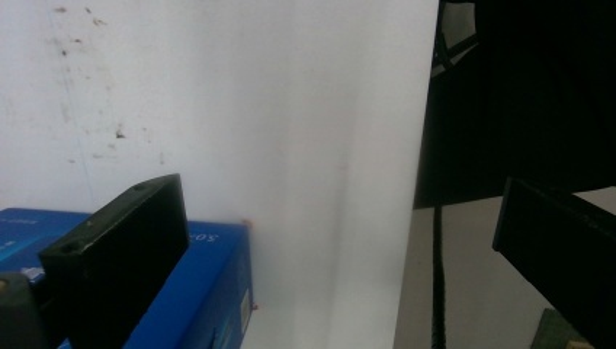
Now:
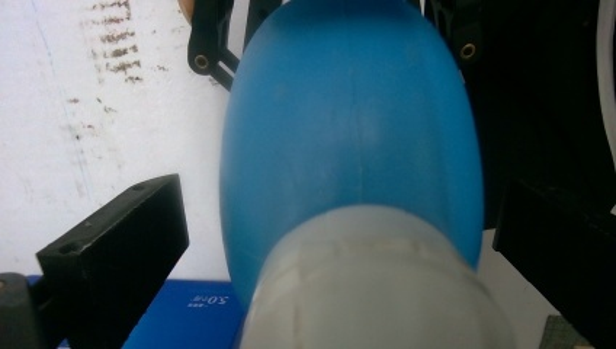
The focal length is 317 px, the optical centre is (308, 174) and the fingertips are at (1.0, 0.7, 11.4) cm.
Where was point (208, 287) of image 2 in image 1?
[198, 226]
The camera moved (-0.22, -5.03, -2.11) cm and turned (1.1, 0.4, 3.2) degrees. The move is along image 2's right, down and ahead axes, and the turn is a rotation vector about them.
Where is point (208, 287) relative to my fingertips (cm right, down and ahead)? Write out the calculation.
Same point in image 1: (198, 226)
Lens distortion: small
Without the rotation = (198, 226) rotated by (-1.1, -0.4, -3.2) degrees = (198, 239)
Shift in y = 239 − 287 = -48 px
Pixels from centre = 239 − 174 = 65 px
Depth = (focal length × move down − pixels from centre × move ahead) / shift = (317 × (-5.03) − 65 × (-2.11)) / (-48) = (-1594.51 − (-137.15)) / (-48) = -1457.36 / (-48) = 30.4 cm
Right of the camera = (x − centre x) × depth / focal length = (208 − 308) × 30.4 / 317 = -9.6 cm
Down from the camera = (y − centre y) × depth / focal length = (287 − 174) × 30.4 / 317 = 10.8 cm
From the fingertips = (right, down, depth) − fingertips = (-9.6, 10.8, 30.4) − (1.0, 0.7, 11.4) = (-10.6, 10.1, 19.0) cm
Would closing now pinch that exact spot? no
